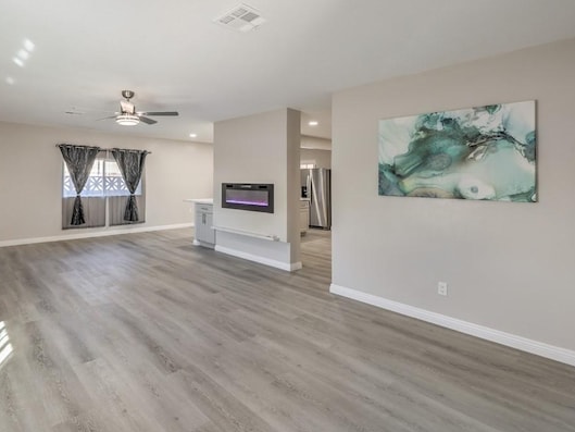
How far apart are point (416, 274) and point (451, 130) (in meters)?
1.49

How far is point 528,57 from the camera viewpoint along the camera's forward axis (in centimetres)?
279

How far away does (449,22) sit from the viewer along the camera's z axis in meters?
2.40

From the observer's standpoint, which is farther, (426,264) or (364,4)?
(426,264)

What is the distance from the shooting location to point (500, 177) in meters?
2.91

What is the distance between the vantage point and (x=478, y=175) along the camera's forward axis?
3009 millimetres

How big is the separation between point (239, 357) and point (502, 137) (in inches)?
116

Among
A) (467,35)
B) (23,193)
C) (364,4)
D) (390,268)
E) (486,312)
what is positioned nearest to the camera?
(364,4)

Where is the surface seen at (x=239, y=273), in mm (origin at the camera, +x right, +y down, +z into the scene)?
(-761, 900, 4915)

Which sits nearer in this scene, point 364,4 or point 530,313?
point 364,4

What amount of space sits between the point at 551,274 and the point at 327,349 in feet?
6.38

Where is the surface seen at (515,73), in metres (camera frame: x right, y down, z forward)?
(1.96, -1.23, 2.85)

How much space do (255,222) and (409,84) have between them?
314 centimetres

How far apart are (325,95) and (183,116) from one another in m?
2.88

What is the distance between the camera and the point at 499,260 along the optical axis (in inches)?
117

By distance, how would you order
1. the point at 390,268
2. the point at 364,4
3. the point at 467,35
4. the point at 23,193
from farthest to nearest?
1. the point at 23,193
2. the point at 390,268
3. the point at 467,35
4. the point at 364,4

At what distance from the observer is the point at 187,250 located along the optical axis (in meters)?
6.42

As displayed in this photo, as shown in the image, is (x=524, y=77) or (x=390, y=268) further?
(x=390, y=268)

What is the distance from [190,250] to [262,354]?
4.20 metres

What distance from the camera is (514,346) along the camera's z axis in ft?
9.49

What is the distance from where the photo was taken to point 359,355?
268cm

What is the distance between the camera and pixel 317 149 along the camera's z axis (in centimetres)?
1035

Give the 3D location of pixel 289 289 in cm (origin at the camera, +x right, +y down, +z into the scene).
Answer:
(2, 99, 424)
